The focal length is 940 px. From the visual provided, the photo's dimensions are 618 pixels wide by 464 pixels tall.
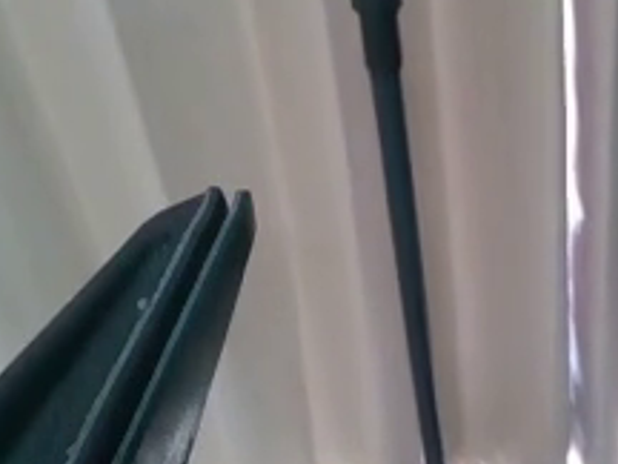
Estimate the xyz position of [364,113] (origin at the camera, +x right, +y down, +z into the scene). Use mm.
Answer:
(56, -114, 900)

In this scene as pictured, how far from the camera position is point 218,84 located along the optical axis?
903 millimetres

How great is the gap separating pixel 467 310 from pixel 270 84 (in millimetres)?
375

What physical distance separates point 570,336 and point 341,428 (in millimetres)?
316

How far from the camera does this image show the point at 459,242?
3.423ft

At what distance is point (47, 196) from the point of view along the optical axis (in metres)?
1.000

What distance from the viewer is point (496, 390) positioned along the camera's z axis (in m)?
1.162

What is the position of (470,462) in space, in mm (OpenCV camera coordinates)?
(219, 312, 1255)

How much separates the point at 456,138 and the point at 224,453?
0.502 meters

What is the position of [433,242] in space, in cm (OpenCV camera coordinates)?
(13.9, 0.9, 103.6)

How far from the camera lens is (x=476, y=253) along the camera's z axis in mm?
1039

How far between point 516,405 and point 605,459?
0.151 meters

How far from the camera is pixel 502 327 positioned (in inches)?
42.86

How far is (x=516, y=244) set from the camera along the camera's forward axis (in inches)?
39.32

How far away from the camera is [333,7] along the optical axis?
831 mm

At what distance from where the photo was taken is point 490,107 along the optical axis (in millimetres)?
912

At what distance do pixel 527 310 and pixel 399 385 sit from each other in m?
0.182

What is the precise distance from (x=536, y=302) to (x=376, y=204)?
0.225 metres
